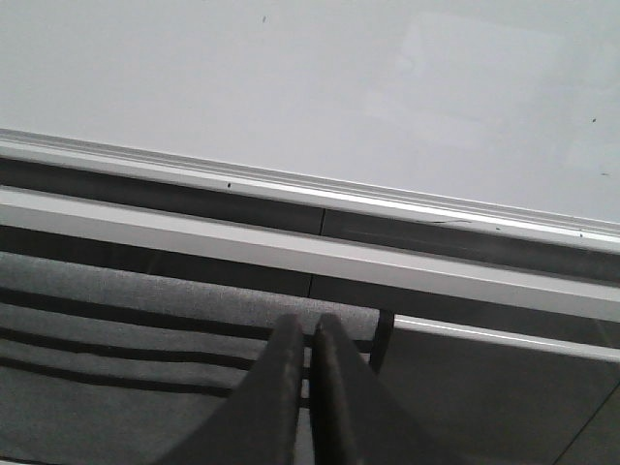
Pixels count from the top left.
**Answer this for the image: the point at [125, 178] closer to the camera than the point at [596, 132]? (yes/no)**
No.

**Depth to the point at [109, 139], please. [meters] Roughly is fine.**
0.29

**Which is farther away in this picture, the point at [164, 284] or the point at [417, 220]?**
point at [164, 284]

